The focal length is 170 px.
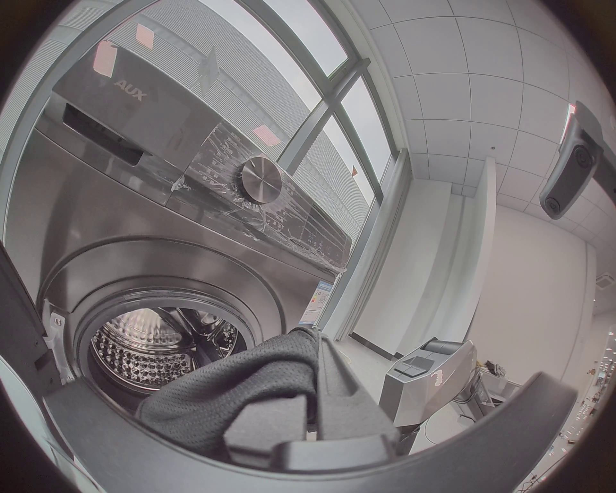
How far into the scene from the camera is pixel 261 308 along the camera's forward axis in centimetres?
27.4

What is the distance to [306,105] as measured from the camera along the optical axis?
1.053 metres

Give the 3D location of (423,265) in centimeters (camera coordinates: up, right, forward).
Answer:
(-26.7, 159.3, 200.9)

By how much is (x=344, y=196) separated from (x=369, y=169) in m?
0.494

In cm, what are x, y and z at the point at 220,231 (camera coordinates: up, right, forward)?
(1.7, -10.4, 18.5)

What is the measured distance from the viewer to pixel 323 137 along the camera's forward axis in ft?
3.880

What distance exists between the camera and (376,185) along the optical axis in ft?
6.337

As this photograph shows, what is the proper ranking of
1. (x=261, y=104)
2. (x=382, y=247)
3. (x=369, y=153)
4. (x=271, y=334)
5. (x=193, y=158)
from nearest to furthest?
(x=193, y=158)
(x=271, y=334)
(x=261, y=104)
(x=369, y=153)
(x=382, y=247)

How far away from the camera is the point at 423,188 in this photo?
229.2 cm

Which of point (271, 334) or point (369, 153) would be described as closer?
point (271, 334)

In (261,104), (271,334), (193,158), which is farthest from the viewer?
(261,104)

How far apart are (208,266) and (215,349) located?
0.444 metres

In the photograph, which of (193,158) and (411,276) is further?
(411,276)

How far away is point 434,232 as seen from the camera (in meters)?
2.037

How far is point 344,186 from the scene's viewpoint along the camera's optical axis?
159.0 centimetres

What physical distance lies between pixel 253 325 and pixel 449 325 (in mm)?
2592

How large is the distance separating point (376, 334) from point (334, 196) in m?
1.897

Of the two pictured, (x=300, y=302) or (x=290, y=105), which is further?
(x=290, y=105)

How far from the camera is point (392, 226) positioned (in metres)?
2.157

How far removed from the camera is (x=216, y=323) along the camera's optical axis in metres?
0.533

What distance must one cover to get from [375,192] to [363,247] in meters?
0.744

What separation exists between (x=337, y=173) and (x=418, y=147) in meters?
1.512

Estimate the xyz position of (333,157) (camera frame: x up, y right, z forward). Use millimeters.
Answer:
(778, 227, 1340)
